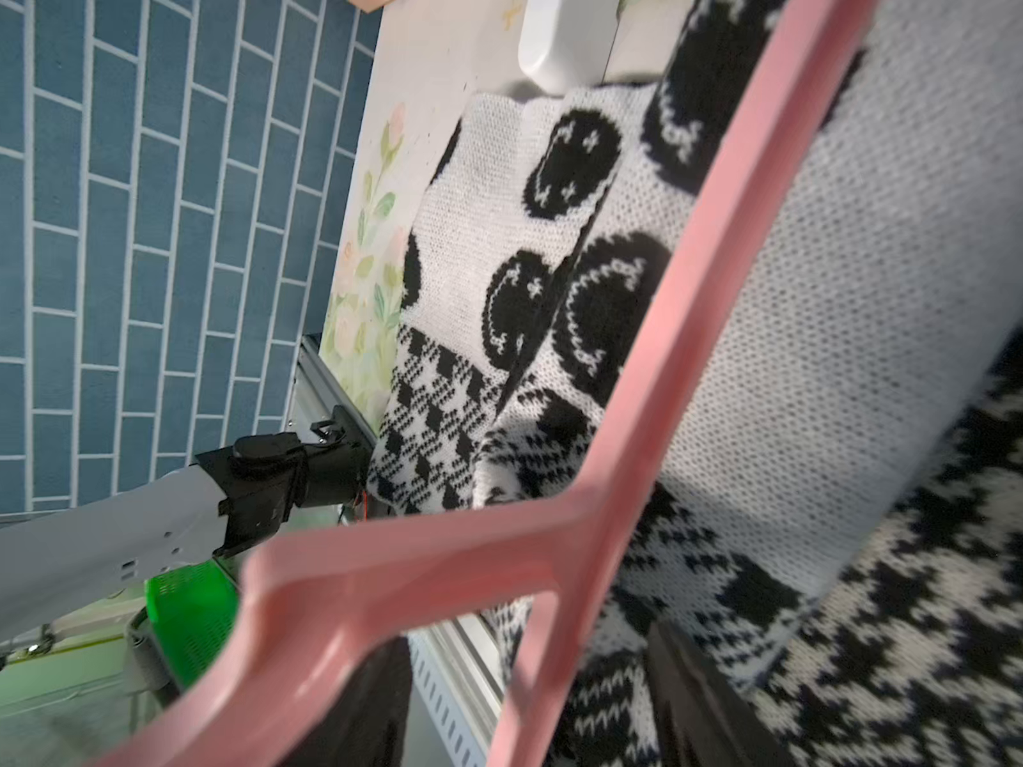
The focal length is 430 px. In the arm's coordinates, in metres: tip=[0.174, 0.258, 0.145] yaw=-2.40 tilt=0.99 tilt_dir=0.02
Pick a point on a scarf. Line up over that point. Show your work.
Scarf: at (795, 319)
Going straight down, the gripper lands at: (532, 638)
Error right in the image ~ 0.039 m
Error up in the image ~ 0.073 m
Image right, in the arm's axes = (cos(yaw), sin(yaw)) = (cos(-2.40), sin(-2.40)) = (-0.737, -0.675)
Image up, in the arm's axes = (-sin(yaw), cos(yaw)) = (0.675, -0.737)
Move = error right * image right + error up * image up = 0.039 * (-0.737, -0.675) + 0.073 * (0.675, -0.737) = (0.021, -0.080) m
New position = tip + move = (0.174, 0.258) + (0.021, -0.080) = (0.195, 0.178) m
Distance to move = sqrt(0.021**2 + (-0.080)**2) = 0.083 m
Already lined up (within 0.02 m)? 0.083 >= 0.02, so no
